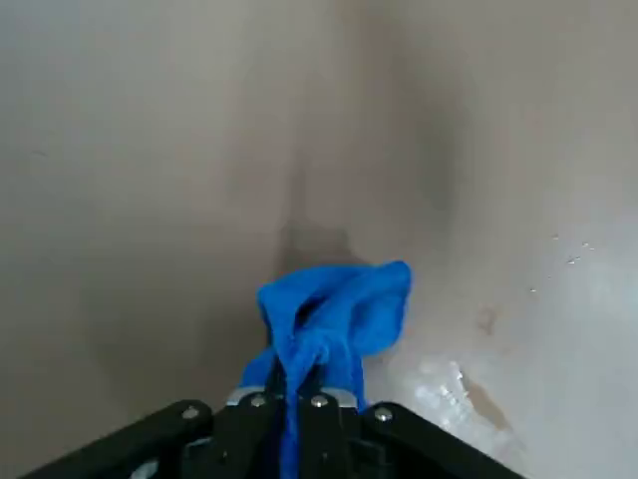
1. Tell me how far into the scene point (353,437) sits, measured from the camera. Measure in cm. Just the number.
9.2
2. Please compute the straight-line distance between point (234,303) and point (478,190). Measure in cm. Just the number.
17.9
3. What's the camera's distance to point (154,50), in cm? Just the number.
19.0
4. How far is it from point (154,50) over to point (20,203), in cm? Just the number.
9.5
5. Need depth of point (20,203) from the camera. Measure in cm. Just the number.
17.2
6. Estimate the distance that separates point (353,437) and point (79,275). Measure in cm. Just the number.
15.4
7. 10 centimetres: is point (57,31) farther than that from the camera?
Yes
